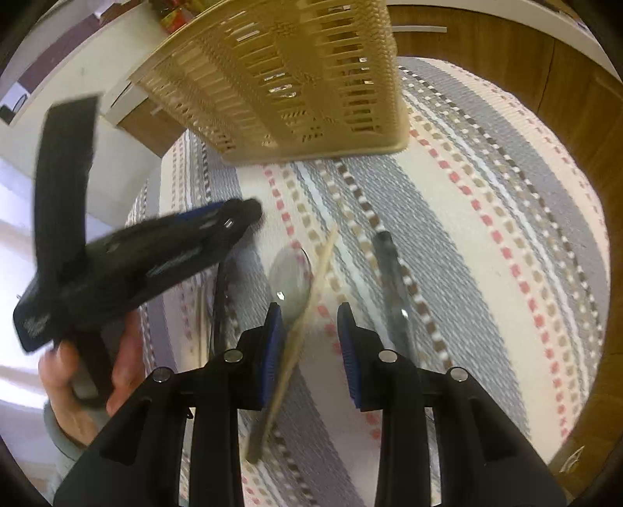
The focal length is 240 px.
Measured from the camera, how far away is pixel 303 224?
21.0 centimetres

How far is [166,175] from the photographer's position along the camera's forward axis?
0.335 metres

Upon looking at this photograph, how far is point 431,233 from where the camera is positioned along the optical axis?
0.546 ft

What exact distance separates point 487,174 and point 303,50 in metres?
0.177

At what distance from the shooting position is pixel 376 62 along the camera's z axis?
11.7 cm

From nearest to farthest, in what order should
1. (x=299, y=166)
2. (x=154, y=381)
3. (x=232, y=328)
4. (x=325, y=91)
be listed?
(x=154, y=381), (x=325, y=91), (x=232, y=328), (x=299, y=166)

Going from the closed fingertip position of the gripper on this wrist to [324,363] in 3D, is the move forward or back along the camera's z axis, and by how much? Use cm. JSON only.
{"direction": "forward", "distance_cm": 4.0}

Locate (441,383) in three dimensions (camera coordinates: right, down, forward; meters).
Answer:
(0.043, 0.043, 0.062)

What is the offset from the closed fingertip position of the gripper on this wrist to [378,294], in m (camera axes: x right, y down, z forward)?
(0.049, -0.006, 0.040)

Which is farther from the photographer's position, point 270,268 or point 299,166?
point 299,166

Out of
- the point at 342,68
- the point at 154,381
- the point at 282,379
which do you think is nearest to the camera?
the point at 154,381

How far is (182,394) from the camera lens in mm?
62

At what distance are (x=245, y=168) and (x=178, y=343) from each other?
8.39 inches

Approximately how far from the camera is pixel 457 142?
6.89 inches

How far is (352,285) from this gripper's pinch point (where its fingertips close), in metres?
0.060

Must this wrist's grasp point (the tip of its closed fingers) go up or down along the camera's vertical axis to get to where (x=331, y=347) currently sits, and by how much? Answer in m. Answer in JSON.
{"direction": "down", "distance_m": 0.034}

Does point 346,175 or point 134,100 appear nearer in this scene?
point 346,175

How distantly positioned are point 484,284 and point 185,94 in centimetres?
29.4

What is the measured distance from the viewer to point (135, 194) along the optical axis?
54.6 cm

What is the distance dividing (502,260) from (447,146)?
11.3 centimetres

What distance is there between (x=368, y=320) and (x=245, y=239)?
13.7 centimetres

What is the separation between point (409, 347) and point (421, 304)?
0.103ft

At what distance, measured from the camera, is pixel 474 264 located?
0.484ft

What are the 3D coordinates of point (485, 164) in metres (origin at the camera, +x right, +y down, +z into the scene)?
(0.156, -0.079, 0.160)

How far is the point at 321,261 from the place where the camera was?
0.193 meters

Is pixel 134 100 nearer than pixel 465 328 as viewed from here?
No

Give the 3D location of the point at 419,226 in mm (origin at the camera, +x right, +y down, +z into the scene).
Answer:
(85, -21, 171)
